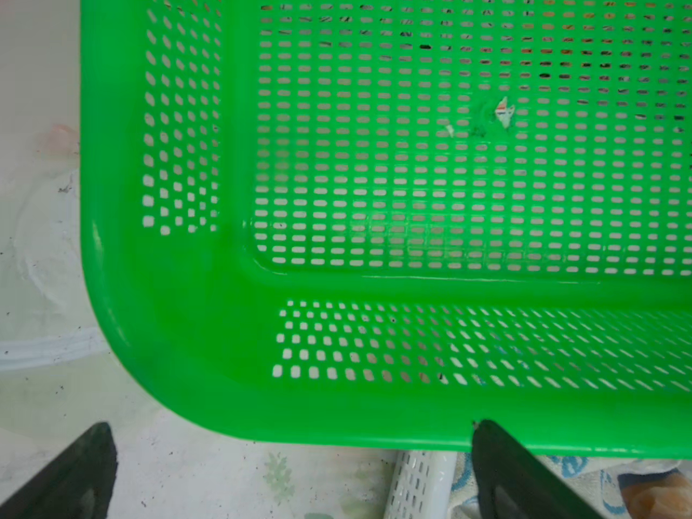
You're looking through the wrist camera. How would you move to aim straight at the green basket at <455, 164>?
Answer: Right by 98 millimeters, up by 27 millimeters.
Along the approach axis only, how far from the fingertips to the green basket at <455, 164>?
Answer: Around 151 millimeters.
